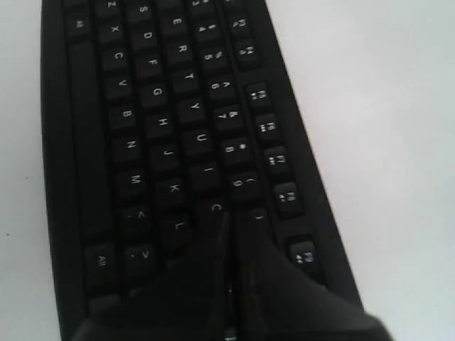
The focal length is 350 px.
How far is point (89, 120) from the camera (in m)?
0.196
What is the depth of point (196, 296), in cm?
6.4
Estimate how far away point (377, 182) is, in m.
0.192
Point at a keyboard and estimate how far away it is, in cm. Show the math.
Pixel: (174, 129)
Edges: (45, 171), (307, 139)
Size in pixels = sqrt((307 - 45)^2 + (171 - 139)^2) = 264 px
Actual size ≈ 14.4 cm
Distance = focal length * actual size / size in pixels = 350 * 14.4 / 264 = 19.1 cm
